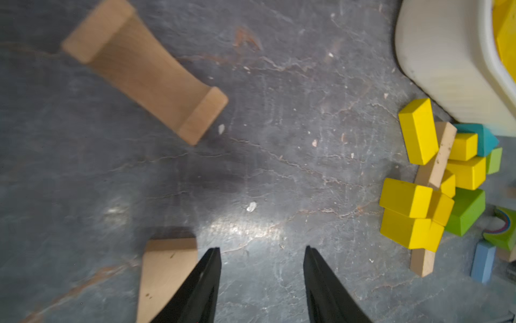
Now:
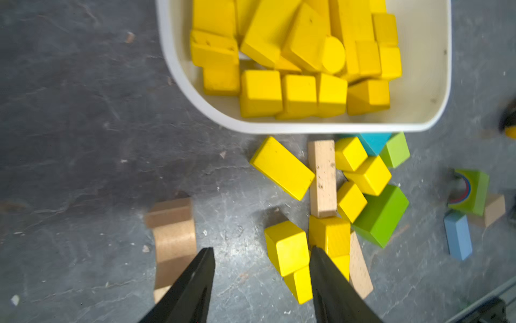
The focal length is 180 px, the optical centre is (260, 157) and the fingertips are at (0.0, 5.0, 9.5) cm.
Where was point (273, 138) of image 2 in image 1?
[429, 101]
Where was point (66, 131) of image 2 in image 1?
[308, 2]
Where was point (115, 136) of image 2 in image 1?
[334, 29]
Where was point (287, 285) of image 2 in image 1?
[382, 235]
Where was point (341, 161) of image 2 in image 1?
[457, 149]
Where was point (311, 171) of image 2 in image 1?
[438, 145]
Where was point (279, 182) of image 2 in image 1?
[420, 142]
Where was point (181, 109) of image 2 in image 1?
[378, 37]
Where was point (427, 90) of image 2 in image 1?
out of view
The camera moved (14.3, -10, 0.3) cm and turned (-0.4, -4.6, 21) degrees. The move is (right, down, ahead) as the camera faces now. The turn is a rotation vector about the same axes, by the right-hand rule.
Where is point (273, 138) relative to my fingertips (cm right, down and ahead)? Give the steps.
Same point in image 1: (429, 101)
Lens distortion: small
Corrected for the turn = (429, 101) rotated by (0.4, 4.6, -21) degrees = (423, 31)
Disparity in x = 423 − 273 = 150 px
Pixels from centre = 423 − 260 = 163 px
Depth = (focal length × move right − pixels from centre × move ahead) ÷ disparity = (180 × 14.3 − 163 × 0.3) ÷ 150 = (2574 − 48.9) ÷ 150 = 2525.1 ÷ 150 = 16.8 cm
Right of the camera = (x − centre x) × depth ÷ focal length = (273 − 260) × 16.8 ÷ 180 = 1.2 cm
Down from the camera = (y − centre y) × depth ÷ focal length = (138 − 157) × 16.8 ÷ 180 = -1.8 cm
Offset = (right, down, depth) − fingertips = (1.2, -1.8, 16.8) − (0.0, 5.0, 9.5) = (1.2, -6.8, 7.3) cm
Would the fingertips close on that exact spot? no
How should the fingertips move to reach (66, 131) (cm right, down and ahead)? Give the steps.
Same point in image 1: (308, 2)
Lens distortion: small
Corrected for the turn = (308, 2) rotated by (0.4, 4.6, -21) degrees = (263, -12)
Disparity in x = 263 − 66 = 197 px
Pixels from centre = 263 − 260 = 3 px
Depth = (focal length × move right − pixels from centre × move ahead) ÷ disparity = (180 × 14.3 − 3 × 0.3) ÷ 197 = (2574 − 0.9) ÷ 197 = 2573.1 ÷ 197 = 13.1 cm
Right of the camera ≈ -14.2 cm
Down from the camera ≈ -1.7 cm
Offset = (right, down, depth) − fingertips = (-14.2, -1.7, 13.1) − (0.0, 5.0, 9.5) = (-14.2, -6.7, 3.6) cm
Would the fingertips close on that exact spot? no
